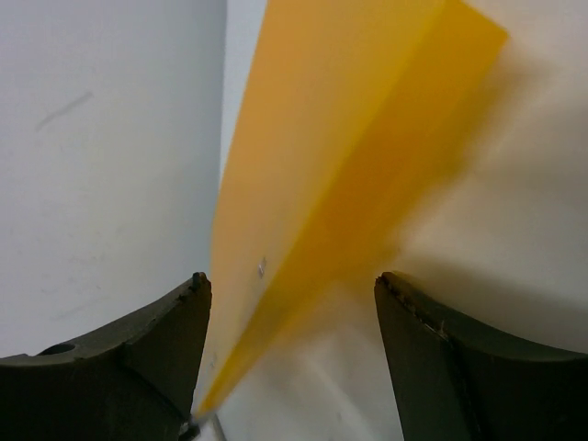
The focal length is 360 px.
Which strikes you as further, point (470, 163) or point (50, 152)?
point (50, 152)

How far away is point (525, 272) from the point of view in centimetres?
9.8

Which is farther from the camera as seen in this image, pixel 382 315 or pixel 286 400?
pixel 286 400

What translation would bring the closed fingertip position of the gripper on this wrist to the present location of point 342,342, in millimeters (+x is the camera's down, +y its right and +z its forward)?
(35, 23, 27)

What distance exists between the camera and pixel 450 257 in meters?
0.12

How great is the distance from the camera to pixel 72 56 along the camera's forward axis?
0.41 m

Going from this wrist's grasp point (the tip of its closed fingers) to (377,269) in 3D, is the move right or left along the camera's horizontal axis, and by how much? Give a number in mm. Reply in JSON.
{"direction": "right", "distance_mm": 35}

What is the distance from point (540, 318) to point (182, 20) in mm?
502

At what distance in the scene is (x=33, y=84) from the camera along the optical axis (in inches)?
15.84

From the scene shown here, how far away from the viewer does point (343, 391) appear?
0.17m

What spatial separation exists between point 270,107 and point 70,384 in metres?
0.22

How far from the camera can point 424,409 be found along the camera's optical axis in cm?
9.5

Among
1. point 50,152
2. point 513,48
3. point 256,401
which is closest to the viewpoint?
point 513,48

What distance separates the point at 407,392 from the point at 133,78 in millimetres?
469

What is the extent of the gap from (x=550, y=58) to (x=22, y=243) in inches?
20.51

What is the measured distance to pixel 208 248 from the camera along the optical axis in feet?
1.72

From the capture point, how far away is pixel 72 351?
70 millimetres

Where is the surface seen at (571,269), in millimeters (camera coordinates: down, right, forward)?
(11, 67, 88)

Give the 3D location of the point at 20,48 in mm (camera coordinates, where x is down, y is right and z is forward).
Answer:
(-191, -304, 392)

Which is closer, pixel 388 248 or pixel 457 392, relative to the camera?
pixel 457 392

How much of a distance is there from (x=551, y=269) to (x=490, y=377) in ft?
0.15

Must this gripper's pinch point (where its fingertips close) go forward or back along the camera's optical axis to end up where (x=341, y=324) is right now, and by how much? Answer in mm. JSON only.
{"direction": "forward", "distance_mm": 28}

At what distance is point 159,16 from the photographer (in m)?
0.44

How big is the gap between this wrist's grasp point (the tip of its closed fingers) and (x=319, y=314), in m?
0.06

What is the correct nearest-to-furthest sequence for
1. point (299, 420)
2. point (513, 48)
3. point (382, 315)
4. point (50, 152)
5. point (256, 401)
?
point (513, 48), point (382, 315), point (299, 420), point (256, 401), point (50, 152)

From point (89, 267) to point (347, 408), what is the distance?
1.360 feet

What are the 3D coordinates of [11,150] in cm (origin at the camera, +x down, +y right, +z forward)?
(-8.3, -32.5, 40.5)
